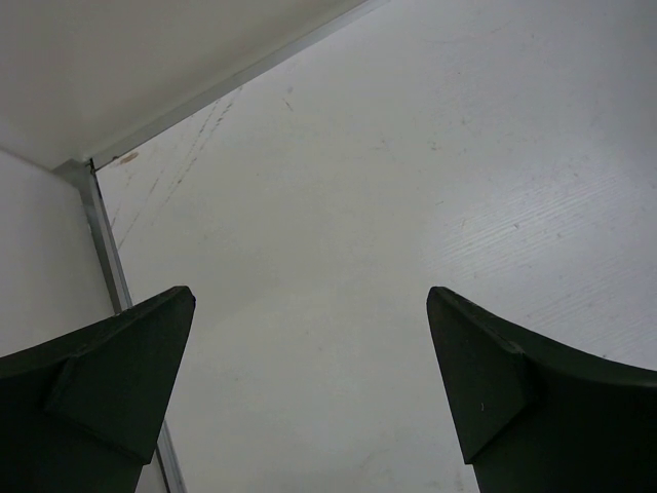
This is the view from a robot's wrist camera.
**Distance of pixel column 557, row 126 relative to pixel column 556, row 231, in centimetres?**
Approx. 12 centimetres.

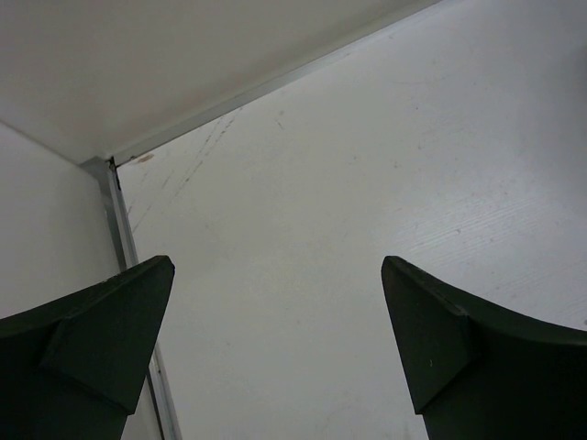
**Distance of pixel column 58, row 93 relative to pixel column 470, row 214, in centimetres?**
Approx. 60 centimetres.

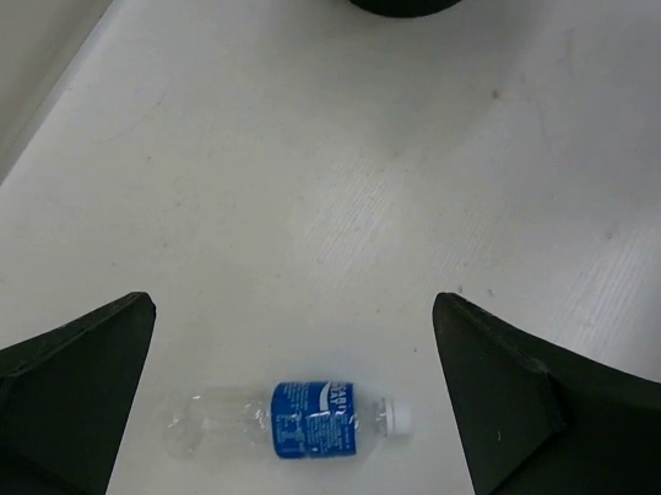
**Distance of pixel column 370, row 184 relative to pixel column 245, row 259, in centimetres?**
Approx. 15 centimetres.

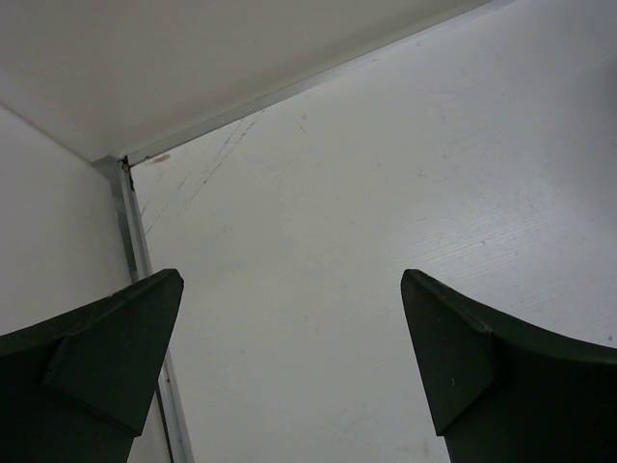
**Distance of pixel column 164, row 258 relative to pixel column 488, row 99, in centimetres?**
Approx. 54 centimetres.

